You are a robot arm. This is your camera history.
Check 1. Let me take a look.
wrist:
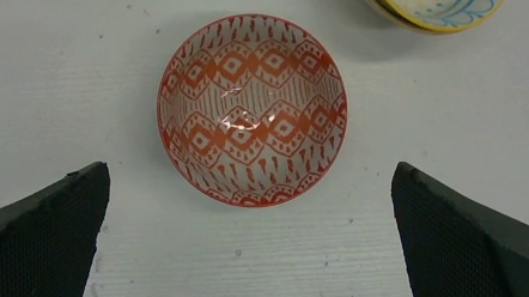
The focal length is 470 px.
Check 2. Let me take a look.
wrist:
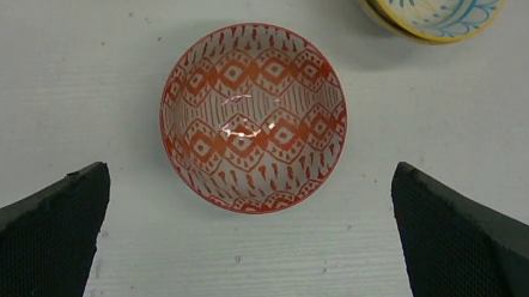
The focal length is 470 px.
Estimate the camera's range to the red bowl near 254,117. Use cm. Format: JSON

{"estimate_cm": 33.3}

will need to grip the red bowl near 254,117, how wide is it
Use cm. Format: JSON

{"estimate_cm": 11.6}

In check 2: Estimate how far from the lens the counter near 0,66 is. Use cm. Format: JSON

{"estimate_cm": 31.0}

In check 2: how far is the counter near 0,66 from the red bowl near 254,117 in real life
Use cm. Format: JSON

{"estimate_cm": 17.4}

